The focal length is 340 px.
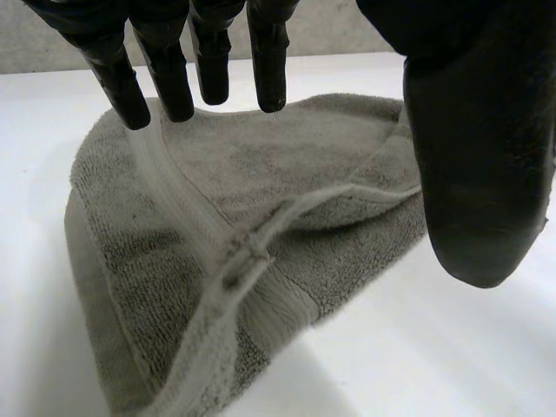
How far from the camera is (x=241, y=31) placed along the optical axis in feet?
2.32

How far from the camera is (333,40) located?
0.83 m

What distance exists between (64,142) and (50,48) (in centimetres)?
32.3

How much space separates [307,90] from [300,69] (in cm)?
15.0

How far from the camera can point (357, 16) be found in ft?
2.71

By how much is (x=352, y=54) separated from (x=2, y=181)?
31.86 inches

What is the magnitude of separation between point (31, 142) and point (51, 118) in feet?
0.24

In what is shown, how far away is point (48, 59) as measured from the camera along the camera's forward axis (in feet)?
1.87

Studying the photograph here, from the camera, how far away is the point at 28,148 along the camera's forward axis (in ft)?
1.14

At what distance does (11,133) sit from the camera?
0.38 metres

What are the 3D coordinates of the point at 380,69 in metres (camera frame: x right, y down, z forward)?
(0.221, -0.309, 0.735)

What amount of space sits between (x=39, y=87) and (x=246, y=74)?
335 millimetres

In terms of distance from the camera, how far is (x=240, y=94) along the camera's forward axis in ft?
1.76

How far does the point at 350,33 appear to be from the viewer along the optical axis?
2.769 ft

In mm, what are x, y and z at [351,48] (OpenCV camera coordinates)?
(186, -418, 869)

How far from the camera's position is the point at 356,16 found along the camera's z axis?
82.7 centimetres

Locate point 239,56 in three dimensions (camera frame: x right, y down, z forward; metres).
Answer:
(-0.085, -0.334, 0.734)

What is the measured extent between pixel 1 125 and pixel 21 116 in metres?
0.03
